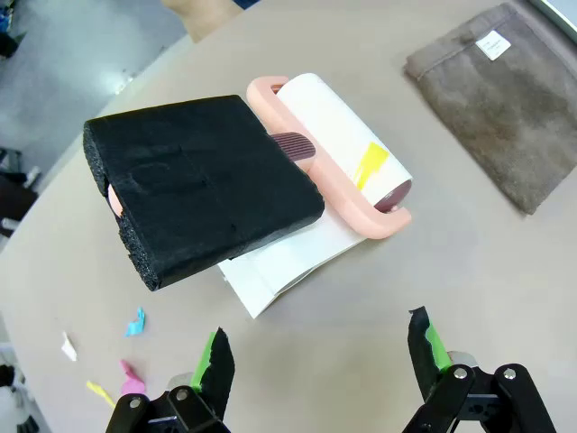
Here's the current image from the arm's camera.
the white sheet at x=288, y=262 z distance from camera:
15.4 cm.
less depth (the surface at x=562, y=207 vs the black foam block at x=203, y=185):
The black foam block at x=203, y=185.
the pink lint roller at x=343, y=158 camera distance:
19.0 cm.
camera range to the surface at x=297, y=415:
22.4 cm.
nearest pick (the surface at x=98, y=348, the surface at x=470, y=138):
The surface at x=470, y=138.
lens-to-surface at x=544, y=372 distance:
18.9 cm.
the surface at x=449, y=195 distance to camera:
23.0 cm.
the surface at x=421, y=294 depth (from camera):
22.3 cm.
